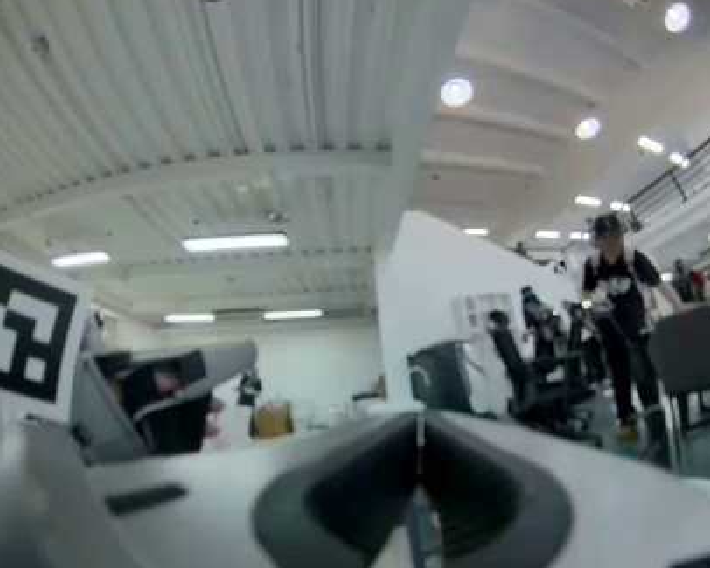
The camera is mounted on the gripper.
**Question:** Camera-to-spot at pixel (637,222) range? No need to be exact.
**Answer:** 3.6m.

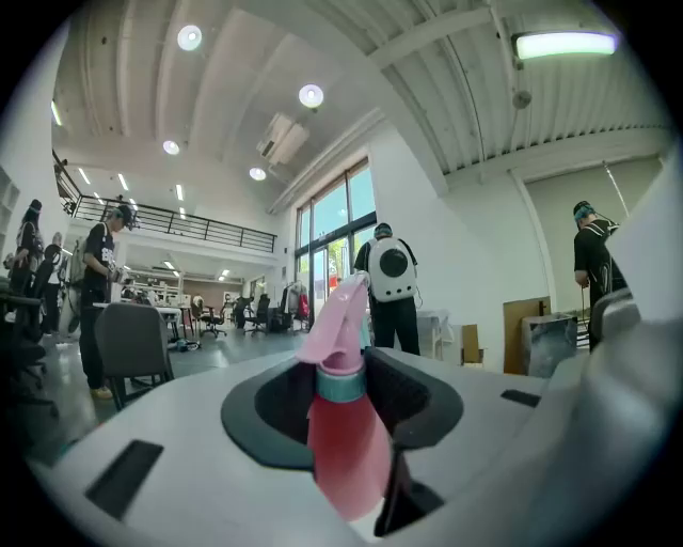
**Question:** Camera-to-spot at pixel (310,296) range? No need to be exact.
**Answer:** 4.7m.

